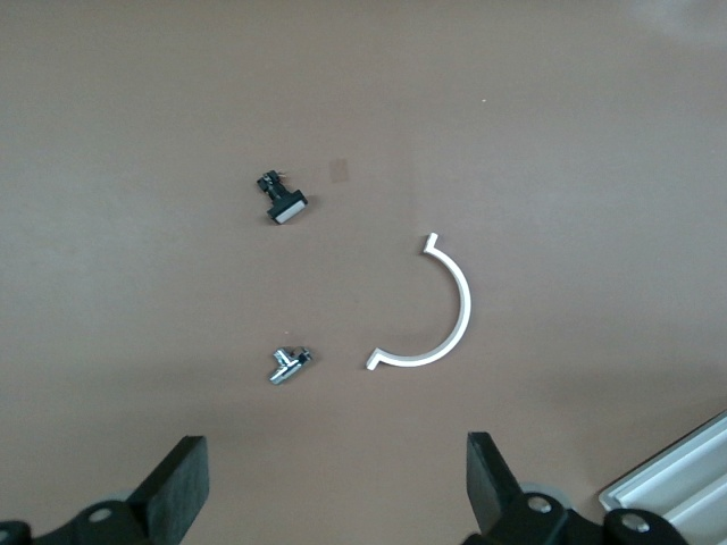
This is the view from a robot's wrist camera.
Input: Range to the spot at (x=11, y=327)? Use a full sentence.
Output: The range from the camera to the spot at (x=11, y=327) is 56.8 cm.
Input: Along the viewing direction, how far away is the spot at (x=295, y=118)? Use a full sentence.
Output: The photo places the spot at (x=295, y=118) at a depth of 57.7 cm.
Input: How much is the distance from the spot at (x=113, y=105) to the spot at (x=679, y=52)? Use a full sentence.
Output: Between the spot at (x=113, y=105) and the spot at (x=679, y=52), the distance is 76.0 cm.
Input: The spot at (x=292, y=288) and the spot at (x=295, y=118): distance? Use a full sentence.
Output: The direct distance between the spot at (x=292, y=288) and the spot at (x=295, y=118) works out to 22.4 cm.
Input: The spot at (x=113, y=105) — depth? Use a full sentence.
Output: Looking through the camera, the spot at (x=113, y=105) is about 56.8 cm away.
Input: Report the point-to-point distance between the spot at (x=389, y=437) and the spot at (x=201, y=128). Use a full sentence.
Output: The direct distance between the spot at (x=389, y=437) and the spot at (x=201, y=128) works out to 47.7 cm.
Input: distance from camera to the spot at (x=201, y=128)? Use a full sentence.
Output: The spot at (x=201, y=128) lies at roughly 57.3 cm from the camera.
